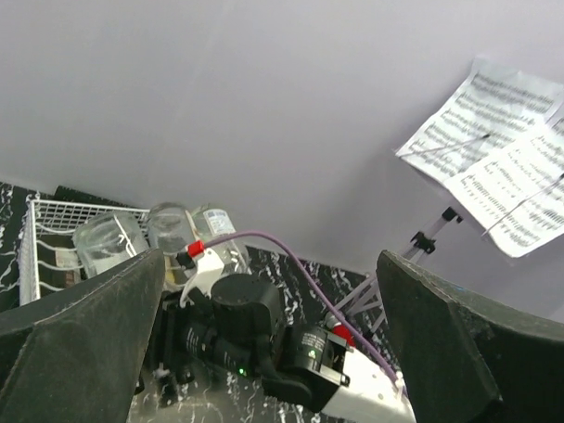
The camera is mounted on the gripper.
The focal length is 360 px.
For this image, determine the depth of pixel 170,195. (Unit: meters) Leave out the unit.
0.886

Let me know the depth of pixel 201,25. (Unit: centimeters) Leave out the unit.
67.8

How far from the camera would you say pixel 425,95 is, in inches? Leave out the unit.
34.8

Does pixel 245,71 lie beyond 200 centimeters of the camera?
no

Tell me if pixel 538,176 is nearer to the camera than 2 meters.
yes

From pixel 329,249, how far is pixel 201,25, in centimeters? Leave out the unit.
72.7

